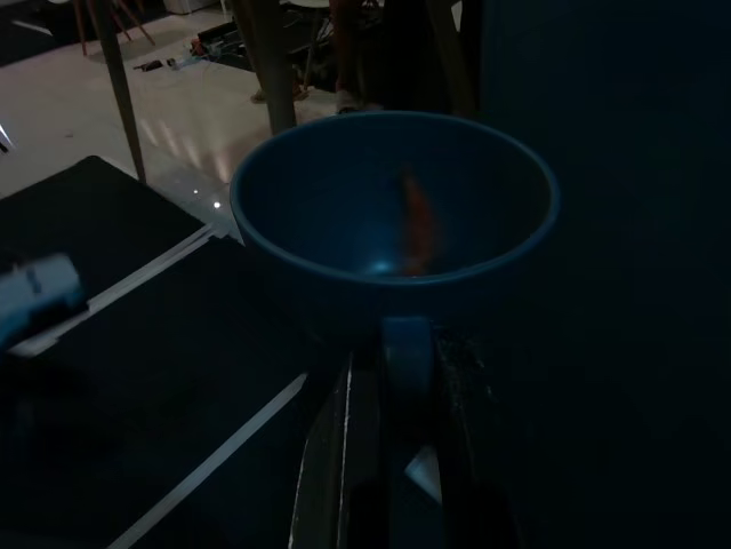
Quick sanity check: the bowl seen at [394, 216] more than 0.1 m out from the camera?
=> Yep
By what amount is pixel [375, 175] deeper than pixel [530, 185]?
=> ~0.041 m
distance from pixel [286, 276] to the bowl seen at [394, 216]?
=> ~0.083 m
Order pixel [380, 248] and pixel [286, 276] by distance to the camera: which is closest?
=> Pixel [286, 276]
